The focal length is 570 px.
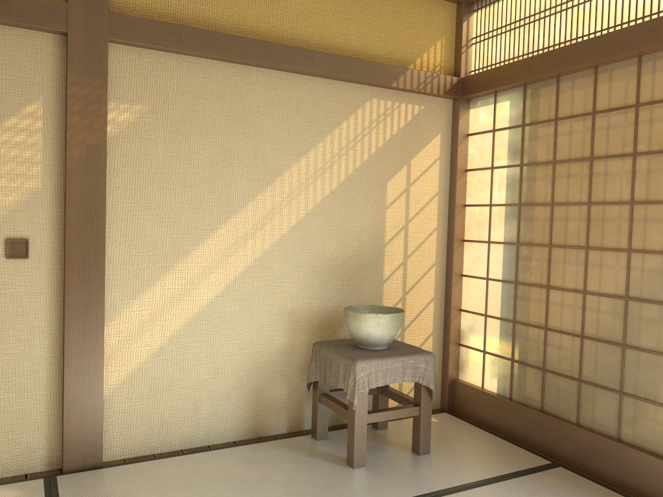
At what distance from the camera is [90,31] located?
9.46 feet

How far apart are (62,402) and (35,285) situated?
63 centimetres

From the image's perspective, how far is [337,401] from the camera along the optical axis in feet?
10.9

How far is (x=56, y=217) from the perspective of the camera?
293 centimetres

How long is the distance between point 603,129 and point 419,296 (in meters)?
1.60

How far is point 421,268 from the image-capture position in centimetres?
404

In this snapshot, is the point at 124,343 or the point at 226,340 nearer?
the point at 124,343

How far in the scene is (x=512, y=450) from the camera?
3.41 m

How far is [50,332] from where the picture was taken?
9.66ft

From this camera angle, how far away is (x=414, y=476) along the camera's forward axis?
9.89 feet

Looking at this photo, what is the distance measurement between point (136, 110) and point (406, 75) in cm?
175

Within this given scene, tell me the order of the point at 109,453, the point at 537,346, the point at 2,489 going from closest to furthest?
the point at 2,489, the point at 109,453, the point at 537,346

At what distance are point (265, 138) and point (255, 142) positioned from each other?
7 centimetres

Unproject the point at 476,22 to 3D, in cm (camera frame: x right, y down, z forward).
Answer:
(101, -157, 400)

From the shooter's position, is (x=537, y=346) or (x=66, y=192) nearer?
(x=66, y=192)

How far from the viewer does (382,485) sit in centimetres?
290

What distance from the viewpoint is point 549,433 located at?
338 centimetres

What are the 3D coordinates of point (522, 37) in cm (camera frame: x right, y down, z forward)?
(121, -134, 364)

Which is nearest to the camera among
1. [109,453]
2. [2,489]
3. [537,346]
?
[2,489]

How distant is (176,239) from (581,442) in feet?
8.27

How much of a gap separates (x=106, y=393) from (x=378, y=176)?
2108 mm

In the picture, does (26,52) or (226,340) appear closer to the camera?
(26,52)

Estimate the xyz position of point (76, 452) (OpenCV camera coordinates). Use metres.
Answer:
(-1.32, 1.05, 2.96)
